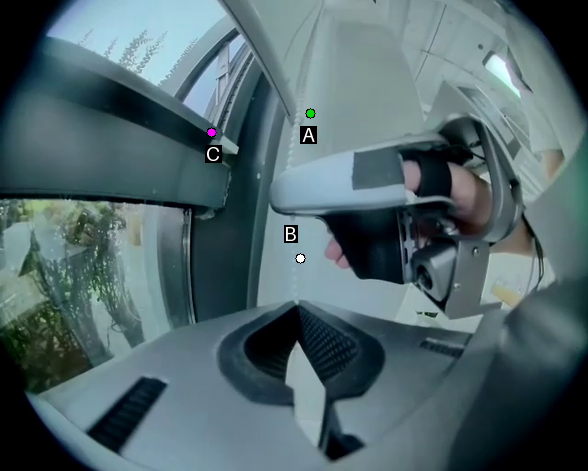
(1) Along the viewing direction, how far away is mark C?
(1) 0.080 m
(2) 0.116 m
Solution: (2) 0.116 m
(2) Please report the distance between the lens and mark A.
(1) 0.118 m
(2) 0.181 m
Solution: (2) 0.181 m
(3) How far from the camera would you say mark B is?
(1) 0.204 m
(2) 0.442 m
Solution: (1) 0.204 m
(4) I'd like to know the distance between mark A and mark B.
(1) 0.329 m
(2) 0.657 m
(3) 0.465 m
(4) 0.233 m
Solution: (4) 0.233 m
